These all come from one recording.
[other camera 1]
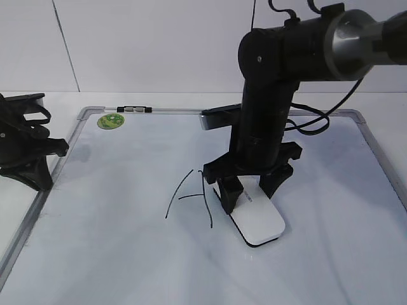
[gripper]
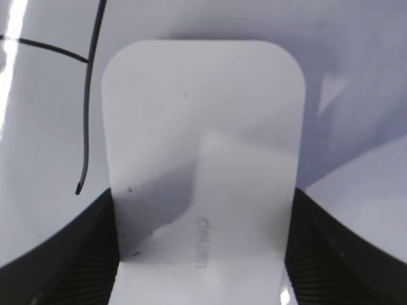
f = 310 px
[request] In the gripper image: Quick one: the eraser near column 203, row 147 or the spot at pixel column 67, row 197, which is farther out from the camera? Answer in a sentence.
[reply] The spot at pixel column 67, row 197 is further.
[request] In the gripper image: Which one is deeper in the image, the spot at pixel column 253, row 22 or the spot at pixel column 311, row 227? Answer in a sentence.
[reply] I think the spot at pixel column 253, row 22.
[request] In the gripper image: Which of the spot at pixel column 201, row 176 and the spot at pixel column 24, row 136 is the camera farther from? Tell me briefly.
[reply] The spot at pixel column 24, row 136, I'd say.
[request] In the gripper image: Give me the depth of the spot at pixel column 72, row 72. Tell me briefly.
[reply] 12.7 cm from the camera.
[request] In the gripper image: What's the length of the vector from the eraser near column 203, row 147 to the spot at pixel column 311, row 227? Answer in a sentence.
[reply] They're about 3.9 cm apart.
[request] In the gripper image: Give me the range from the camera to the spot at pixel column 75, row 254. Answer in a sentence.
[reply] The spot at pixel column 75, row 254 sits about 7.6 cm away.
